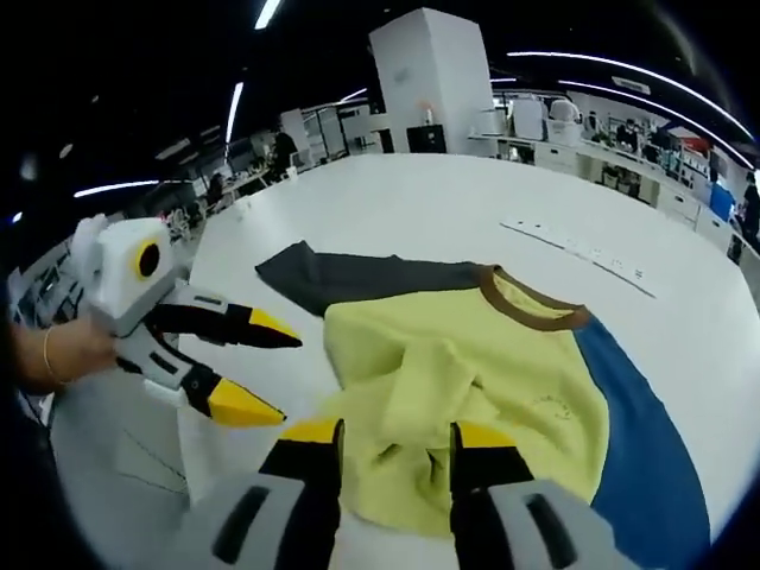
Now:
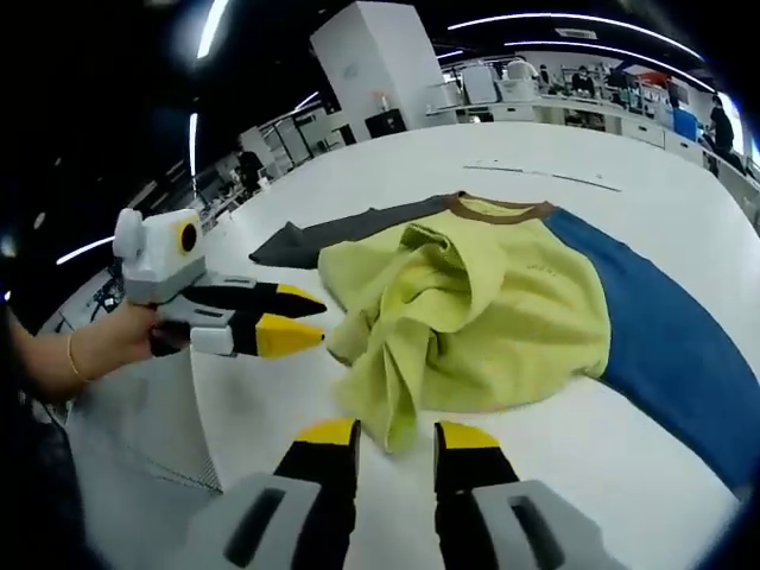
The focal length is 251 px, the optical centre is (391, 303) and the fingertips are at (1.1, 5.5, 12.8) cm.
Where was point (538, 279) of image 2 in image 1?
[550, 420]
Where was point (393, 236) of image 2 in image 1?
[413, 310]
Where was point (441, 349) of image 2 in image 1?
[433, 476]
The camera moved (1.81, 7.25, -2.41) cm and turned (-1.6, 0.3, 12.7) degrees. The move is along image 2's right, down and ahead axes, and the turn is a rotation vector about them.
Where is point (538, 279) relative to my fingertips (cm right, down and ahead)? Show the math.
Match in image 1: (550, 420)
Lens distortion: too large to triangulate
Depth ≈ 16.5 cm
Right of the camera ≈ 11.0 cm
Down from the camera ≈ -1.8 cm
From the fingertips = (right, down, depth) − fingertips = (11.0, -1.8, 16.5) − (1.1, 5.5, 12.8) = (9.9, -7.3, 3.7) cm
Between the fingers? no
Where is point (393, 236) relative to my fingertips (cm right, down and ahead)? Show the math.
Match in image 1: (413, 310)
Lens distortion: small
With the camera's turn undone = (413, 310) rotated by (1.6, -0.3, -12.7) degrees = (412, 298)
Shift in y = 298 − 236 = 62 px
Pixels from centre = 298 − 303 = -5 px
Depth = (focal length × move down − pixels from centre × move ahead) ÷ shift = (251 × 7.25 − (-5) × (-2.41)) ÷ 62 = (1819.75 − 12.05) ÷ 62 = 1807.7 ÷ 62 = 29.2 cm
Right of the camera = (x − centre x) × depth ÷ focal length = (393 − 391) × 29.2 ÷ 251 = 0.2 cm
Down from the camera = (y − centre y) × depth ÷ focal length = (236 − 303) × 29.2 ÷ 251 = -7.8 cm
From the fingertips = (right, down, depth) − fingertips = (0.2, -7.8, 29.2) − (1.1, 5.5, 12.8) = (-0.9, -13.3, 16.4) cm
Between the fingers? no
